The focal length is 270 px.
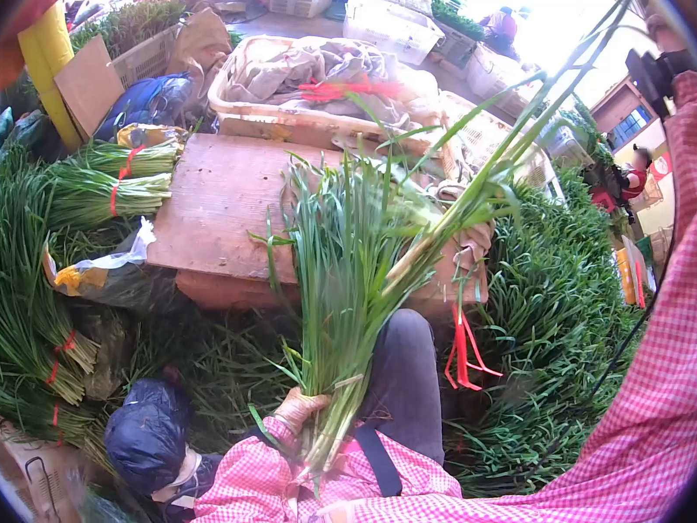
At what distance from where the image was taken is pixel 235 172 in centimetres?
50.4

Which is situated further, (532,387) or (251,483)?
(532,387)

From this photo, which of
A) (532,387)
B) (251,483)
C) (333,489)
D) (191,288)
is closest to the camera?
(251,483)

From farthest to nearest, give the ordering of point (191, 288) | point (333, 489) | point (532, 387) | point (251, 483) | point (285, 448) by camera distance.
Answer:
point (532, 387), point (191, 288), point (285, 448), point (333, 489), point (251, 483)

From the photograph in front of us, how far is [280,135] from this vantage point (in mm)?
590

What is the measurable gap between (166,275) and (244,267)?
0.806ft

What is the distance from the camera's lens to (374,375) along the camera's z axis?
40.7 centimetres

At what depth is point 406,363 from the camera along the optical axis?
39.7 centimetres

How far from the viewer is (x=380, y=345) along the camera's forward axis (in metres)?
0.425

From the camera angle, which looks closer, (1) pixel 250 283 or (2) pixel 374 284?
(2) pixel 374 284

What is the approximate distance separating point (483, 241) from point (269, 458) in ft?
2.087

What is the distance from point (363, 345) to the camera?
40.5 cm

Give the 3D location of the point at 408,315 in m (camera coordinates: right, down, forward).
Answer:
(0.102, 0.091, 0.439)

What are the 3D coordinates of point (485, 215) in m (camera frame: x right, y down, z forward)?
(0.153, -0.051, 0.268)

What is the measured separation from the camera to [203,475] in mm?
242

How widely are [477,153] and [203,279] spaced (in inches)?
48.09

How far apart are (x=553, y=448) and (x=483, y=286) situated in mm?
458

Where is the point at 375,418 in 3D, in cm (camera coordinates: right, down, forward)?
(4.4, 24.9, 37.2)

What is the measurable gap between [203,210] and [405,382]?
476 mm

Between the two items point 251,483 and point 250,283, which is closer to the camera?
point 251,483

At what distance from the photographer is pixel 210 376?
49.0 centimetres

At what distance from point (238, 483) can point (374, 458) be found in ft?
0.634

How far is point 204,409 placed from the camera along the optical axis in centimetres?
47.1
